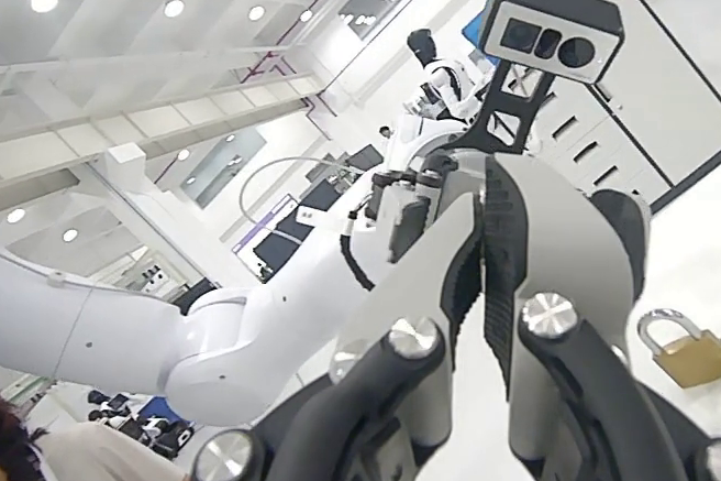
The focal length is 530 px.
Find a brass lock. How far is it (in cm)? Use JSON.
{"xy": [686, 348], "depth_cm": 33.9}
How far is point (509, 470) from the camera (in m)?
0.446
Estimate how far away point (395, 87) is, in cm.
602.6
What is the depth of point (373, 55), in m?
6.014
